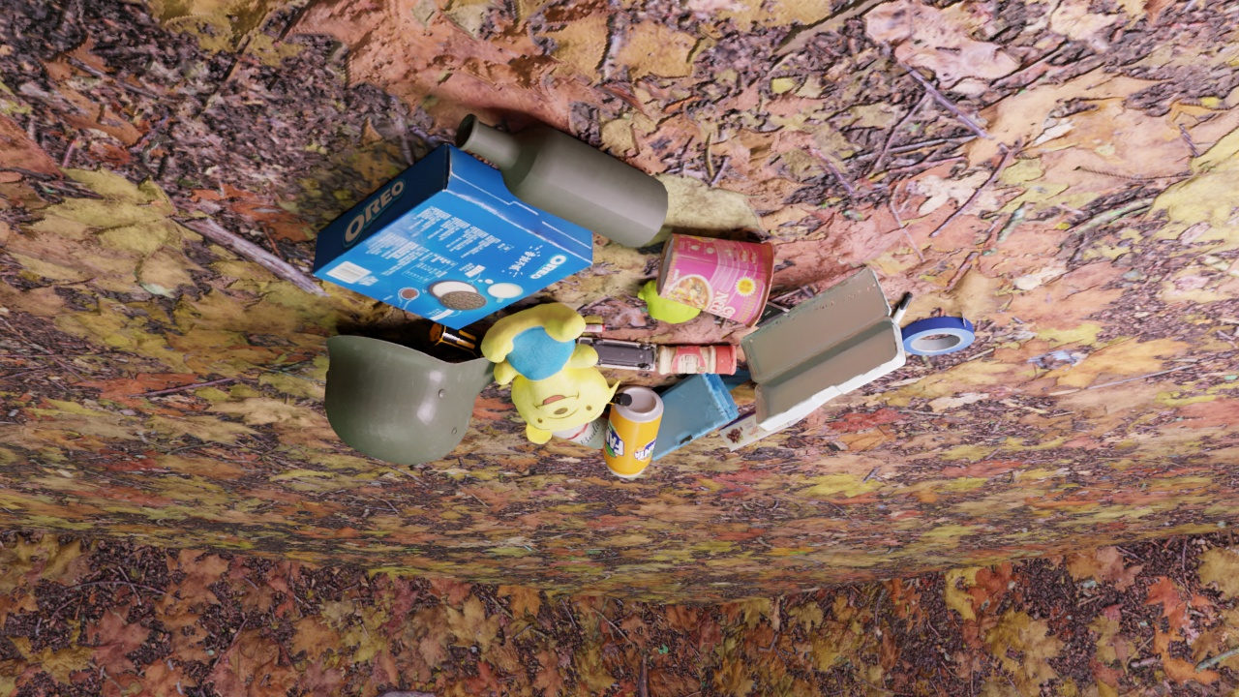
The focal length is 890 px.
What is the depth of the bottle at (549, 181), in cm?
80.6
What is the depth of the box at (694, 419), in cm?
139.8
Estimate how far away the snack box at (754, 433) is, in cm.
131.7
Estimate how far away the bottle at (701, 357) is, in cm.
123.7
